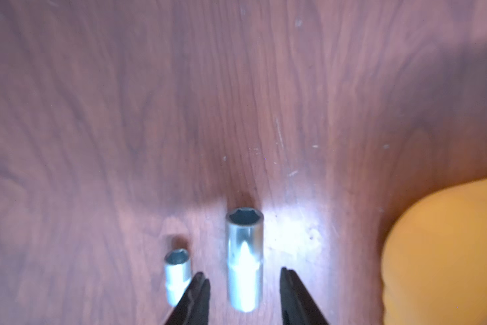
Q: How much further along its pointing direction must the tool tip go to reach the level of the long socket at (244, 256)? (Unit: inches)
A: 0.6in
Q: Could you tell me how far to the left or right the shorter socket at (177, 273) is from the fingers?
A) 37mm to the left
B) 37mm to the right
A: A
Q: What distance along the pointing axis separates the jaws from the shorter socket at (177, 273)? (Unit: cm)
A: 1.6cm
